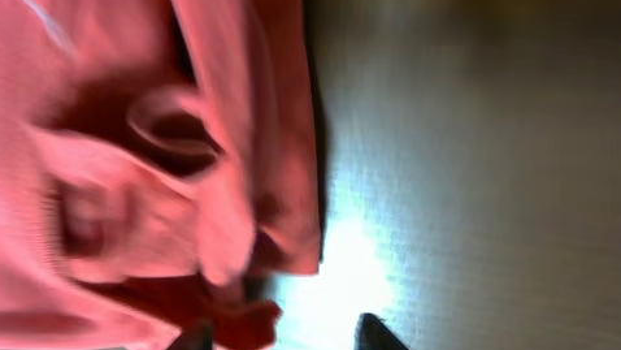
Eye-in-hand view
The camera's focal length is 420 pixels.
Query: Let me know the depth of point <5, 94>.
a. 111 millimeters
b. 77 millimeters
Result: a
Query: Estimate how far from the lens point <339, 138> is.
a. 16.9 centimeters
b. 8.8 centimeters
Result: a
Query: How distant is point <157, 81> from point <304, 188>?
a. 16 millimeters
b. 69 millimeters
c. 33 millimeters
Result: b
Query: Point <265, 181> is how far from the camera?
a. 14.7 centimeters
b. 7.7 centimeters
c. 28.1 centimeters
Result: a
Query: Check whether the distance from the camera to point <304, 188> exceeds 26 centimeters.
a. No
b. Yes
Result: a
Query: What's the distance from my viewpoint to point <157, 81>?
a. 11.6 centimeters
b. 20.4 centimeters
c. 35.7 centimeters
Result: a
